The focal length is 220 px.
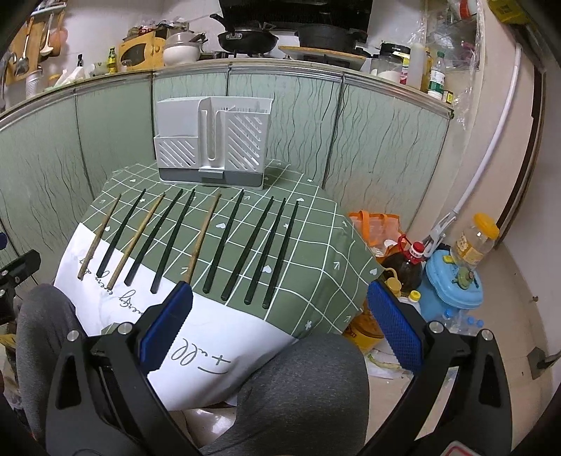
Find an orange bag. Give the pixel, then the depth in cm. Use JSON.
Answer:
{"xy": [377, 225], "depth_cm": 87.1}

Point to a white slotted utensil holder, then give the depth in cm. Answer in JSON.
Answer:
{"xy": [214, 144], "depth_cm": 44.0}

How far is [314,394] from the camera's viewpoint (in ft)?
0.622

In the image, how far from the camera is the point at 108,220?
0.354 metres

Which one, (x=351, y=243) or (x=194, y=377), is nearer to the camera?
(x=194, y=377)

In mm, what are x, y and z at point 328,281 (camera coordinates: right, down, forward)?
(81, 92, 334)

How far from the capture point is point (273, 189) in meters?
0.523

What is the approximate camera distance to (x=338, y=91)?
28.80 inches

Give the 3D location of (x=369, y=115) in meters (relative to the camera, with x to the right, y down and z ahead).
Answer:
(0.376, -0.449, 0.750)

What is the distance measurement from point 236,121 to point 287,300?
1.162ft

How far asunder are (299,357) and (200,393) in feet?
0.446

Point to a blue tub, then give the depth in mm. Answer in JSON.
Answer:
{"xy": [452, 284], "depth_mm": 595}

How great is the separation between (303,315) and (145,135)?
1266 millimetres

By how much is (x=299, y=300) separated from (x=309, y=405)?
0.151 m

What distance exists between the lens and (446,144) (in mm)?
683

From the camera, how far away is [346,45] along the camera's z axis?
0.782 meters

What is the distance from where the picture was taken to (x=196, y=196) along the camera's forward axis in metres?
0.458

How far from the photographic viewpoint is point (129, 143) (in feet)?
3.039

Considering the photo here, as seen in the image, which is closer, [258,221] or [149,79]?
[258,221]

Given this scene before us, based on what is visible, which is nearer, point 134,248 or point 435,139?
point 134,248
